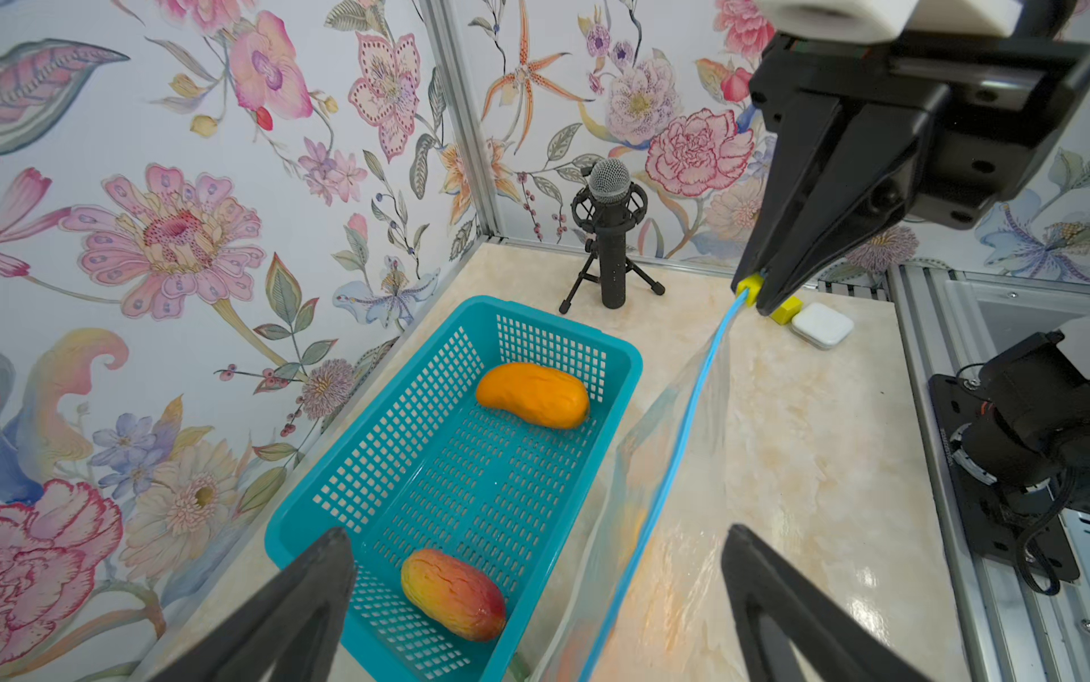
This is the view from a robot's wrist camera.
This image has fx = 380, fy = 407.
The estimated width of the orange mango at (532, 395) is 66 millimetres.
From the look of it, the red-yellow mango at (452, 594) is 344 millimetres from the camera.
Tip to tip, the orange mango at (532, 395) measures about 146 millimetres.
